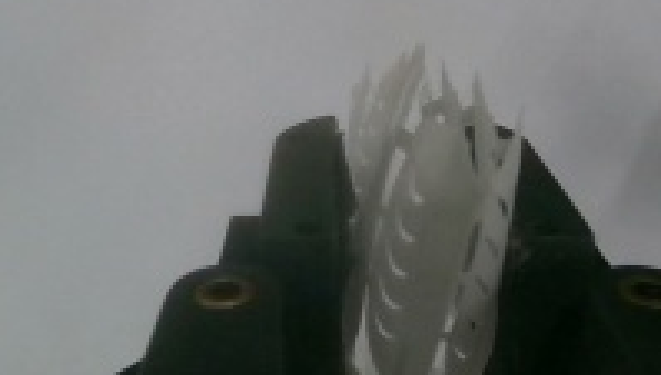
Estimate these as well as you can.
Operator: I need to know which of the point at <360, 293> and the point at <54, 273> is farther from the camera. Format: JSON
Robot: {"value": "point at <54, 273>"}
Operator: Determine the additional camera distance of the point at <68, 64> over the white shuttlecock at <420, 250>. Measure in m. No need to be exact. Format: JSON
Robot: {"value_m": 0.24}
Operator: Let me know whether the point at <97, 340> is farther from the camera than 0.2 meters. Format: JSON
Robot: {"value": true}
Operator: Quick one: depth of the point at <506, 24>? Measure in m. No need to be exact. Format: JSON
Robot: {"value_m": 0.41}
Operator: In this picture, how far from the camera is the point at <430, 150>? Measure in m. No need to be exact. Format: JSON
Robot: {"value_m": 0.09}
